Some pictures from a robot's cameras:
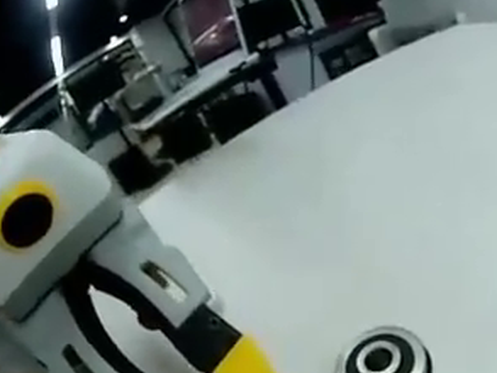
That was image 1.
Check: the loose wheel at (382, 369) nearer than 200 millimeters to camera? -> Yep.
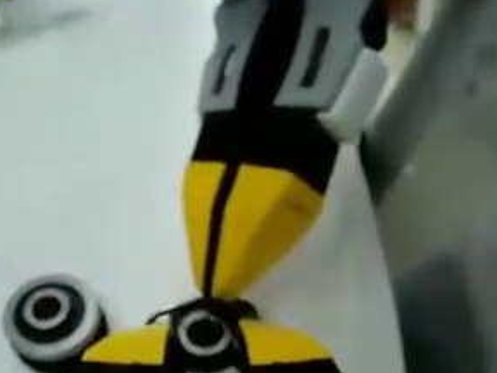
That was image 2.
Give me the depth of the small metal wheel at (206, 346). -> 126 millimeters.
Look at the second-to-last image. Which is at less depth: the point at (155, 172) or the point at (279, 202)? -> The point at (279, 202).
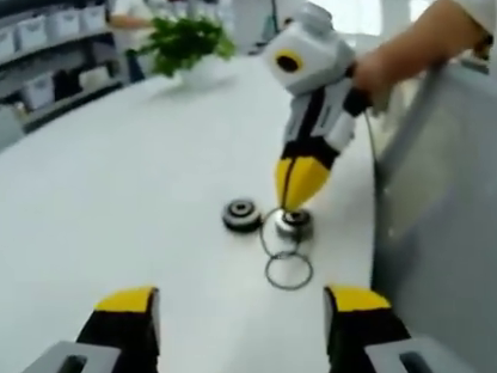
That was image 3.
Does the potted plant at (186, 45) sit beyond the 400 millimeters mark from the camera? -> Yep.
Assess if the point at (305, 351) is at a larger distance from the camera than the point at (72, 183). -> Nope.
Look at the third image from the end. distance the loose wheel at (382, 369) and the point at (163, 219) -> 365 millimeters.
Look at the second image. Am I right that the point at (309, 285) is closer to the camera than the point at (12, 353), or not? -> Nope.
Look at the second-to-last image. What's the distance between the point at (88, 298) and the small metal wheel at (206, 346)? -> 51 millimeters.
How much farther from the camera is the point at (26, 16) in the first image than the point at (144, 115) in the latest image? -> 2272 millimeters.
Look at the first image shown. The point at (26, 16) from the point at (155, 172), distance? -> 2324 millimeters.
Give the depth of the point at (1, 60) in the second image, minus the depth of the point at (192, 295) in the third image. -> 243 millimeters.
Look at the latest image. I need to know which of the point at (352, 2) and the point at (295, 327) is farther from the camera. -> The point at (352, 2).
